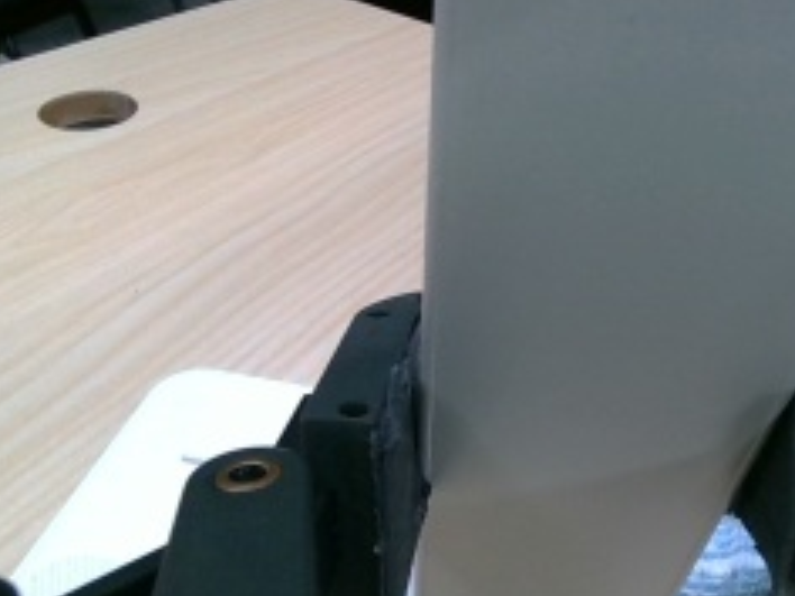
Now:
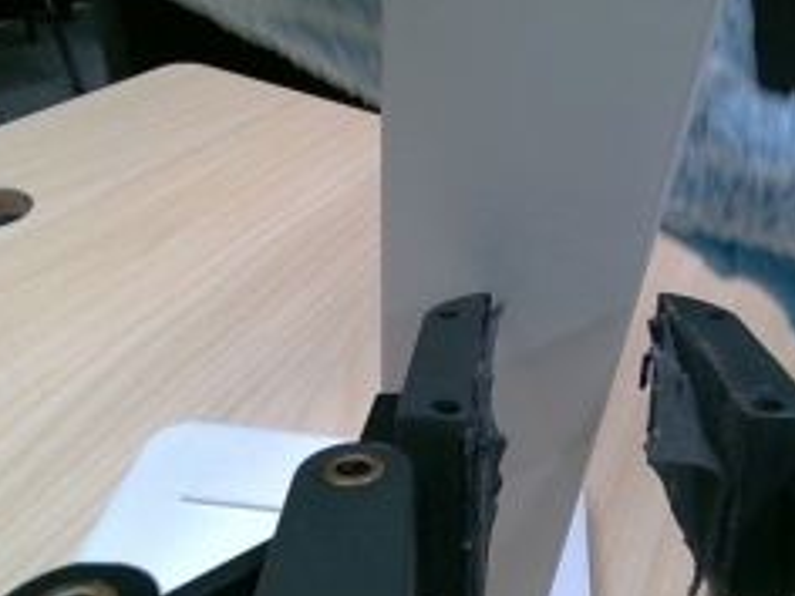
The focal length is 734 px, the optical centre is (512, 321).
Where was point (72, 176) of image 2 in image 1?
[178, 84]
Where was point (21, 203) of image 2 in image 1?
[126, 108]
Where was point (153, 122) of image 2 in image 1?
[261, 38]
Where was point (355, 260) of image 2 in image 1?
hidden
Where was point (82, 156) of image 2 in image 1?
[189, 66]
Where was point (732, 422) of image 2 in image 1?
on the gripper
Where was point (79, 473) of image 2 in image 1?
[168, 377]
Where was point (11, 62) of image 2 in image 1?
[126, 5]
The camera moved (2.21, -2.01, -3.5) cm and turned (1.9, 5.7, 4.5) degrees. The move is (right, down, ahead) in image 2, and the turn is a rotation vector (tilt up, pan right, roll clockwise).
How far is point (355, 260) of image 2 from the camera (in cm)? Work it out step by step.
In image 1: hidden, so can't triangulate
Depth by eye ≈ 41.1 cm
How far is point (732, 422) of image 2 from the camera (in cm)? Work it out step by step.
In image 1: it moves with the camera, so can't triangulate
Depth by eye ≈ 7.9 cm
